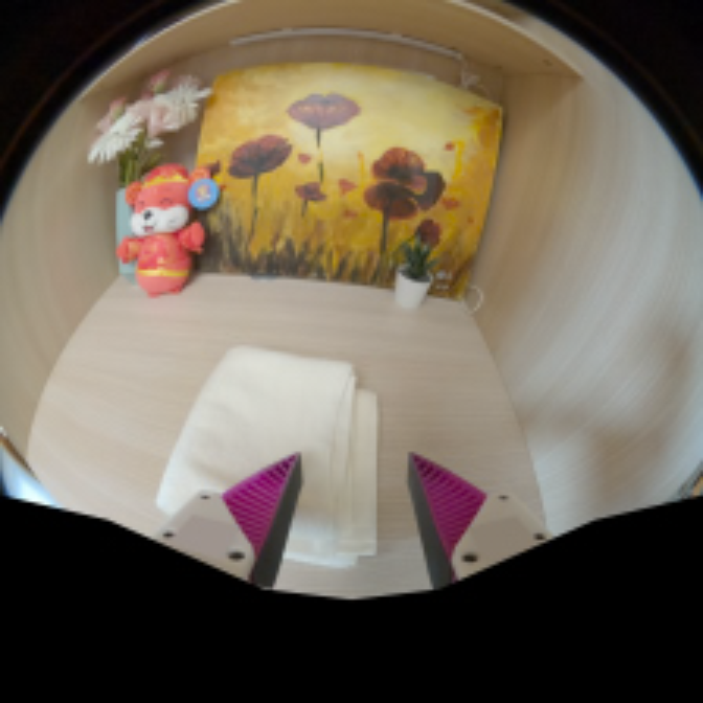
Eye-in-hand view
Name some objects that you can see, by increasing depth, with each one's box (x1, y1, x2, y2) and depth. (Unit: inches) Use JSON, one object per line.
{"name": "white folded towel", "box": [157, 345, 377, 565], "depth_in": 8.6}
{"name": "red plush toy", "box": [116, 163, 217, 298], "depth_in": 12.9}
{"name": "yellow flower painting", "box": [198, 63, 502, 298], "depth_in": 13.6}
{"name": "small potted plant", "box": [395, 220, 443, 308], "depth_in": 16.5}

